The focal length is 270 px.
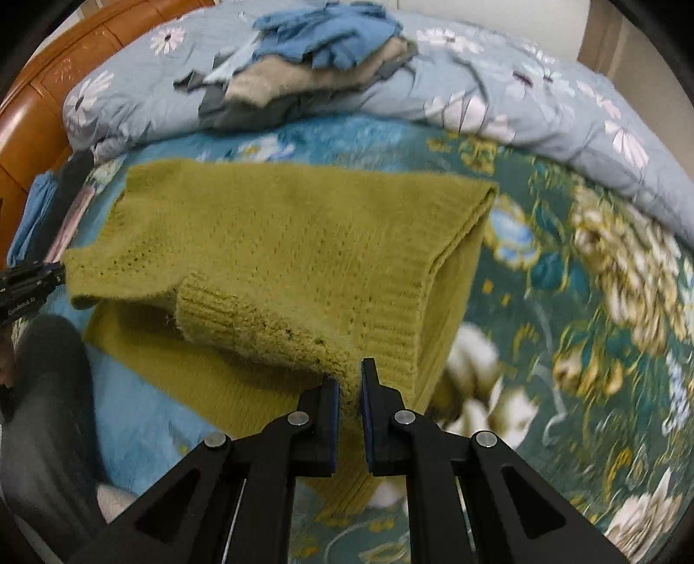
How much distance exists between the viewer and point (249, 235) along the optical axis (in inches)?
5.90

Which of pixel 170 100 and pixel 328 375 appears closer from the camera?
pixel 328 375

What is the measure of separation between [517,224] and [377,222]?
0.176 metres

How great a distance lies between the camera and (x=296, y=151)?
299 mm

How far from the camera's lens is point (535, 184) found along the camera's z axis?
247 mm

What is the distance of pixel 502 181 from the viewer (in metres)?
0.251

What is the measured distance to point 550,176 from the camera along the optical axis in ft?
0.822

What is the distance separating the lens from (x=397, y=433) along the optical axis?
0.070 meters

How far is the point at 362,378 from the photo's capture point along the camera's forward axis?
9.6cm

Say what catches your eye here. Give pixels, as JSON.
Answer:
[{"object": "orange headboard", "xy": [39, 104]}]

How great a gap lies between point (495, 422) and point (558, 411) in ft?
0.213

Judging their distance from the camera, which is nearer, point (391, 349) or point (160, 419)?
point (391, 349)

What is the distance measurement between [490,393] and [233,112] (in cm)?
46.4

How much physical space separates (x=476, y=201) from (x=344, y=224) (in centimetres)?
9.5

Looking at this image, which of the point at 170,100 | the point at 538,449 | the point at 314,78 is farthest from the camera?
the point at 170,100

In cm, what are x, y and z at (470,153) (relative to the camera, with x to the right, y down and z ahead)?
(15.6, -18.0, 27.3)

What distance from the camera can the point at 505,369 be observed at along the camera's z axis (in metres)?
0.179

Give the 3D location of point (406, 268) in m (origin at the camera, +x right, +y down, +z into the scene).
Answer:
(0.032, -0.015, 0.140)
